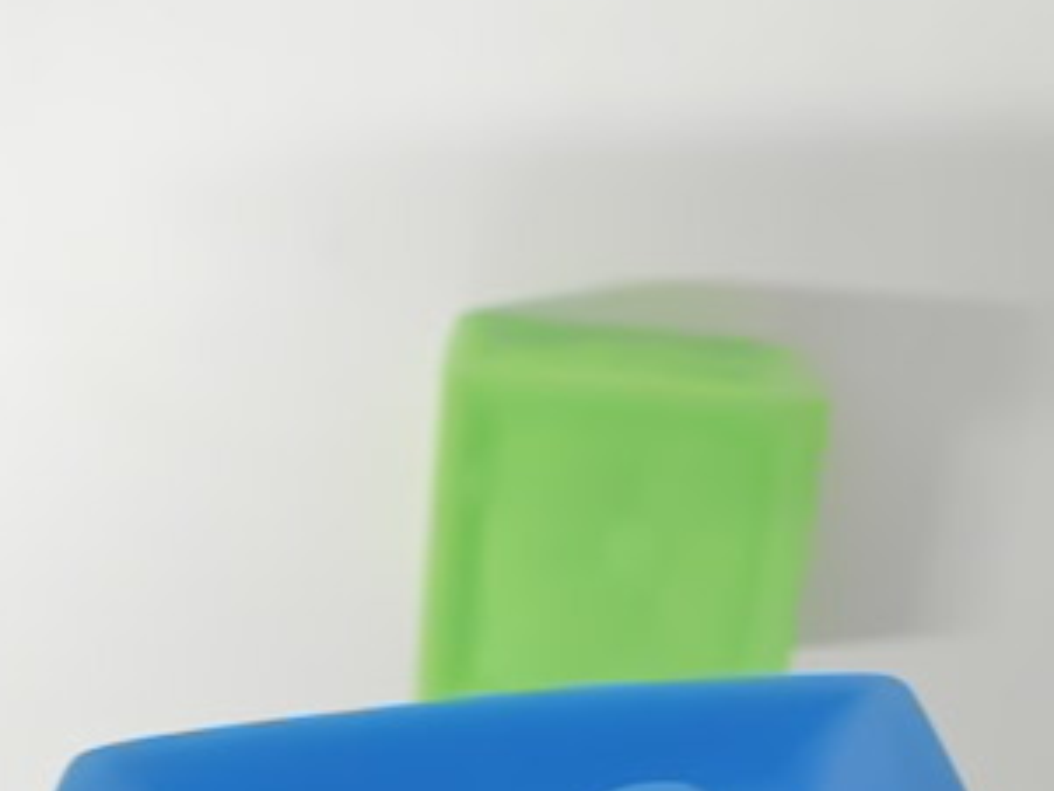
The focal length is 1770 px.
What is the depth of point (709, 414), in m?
0.242
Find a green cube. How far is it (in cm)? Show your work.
Position in the image: (625, 488)
Endpoints: (435, 500), (812, 532)
Apparent size = √((812 − 435)² + (532 − 500)²) = 378 px
Real size ≈ 5.3 cm
Distance from the camera = focal length × real size ÷ apparent size = 1770 × 5.3 ÷ 378 = 24.8 cm
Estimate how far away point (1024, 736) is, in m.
0.310
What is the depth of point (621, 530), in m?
0.247
